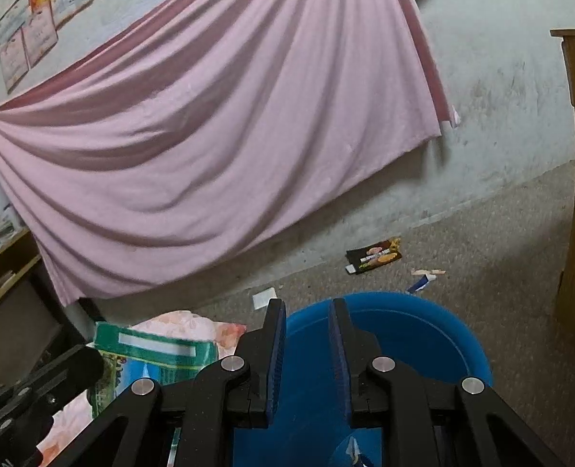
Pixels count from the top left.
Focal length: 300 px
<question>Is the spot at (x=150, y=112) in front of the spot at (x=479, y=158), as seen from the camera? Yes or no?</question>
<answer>Yes.</answer>
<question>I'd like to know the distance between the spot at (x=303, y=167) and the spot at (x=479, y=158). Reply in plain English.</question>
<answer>It comes to 78.0 centimetres.</answer>
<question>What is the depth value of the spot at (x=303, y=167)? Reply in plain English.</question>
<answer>96.5 centimetres, roughly.</answer>
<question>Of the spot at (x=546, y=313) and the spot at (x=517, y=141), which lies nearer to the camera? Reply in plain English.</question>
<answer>The spot at (x=546, y=313) is closer to the camera.</answer>
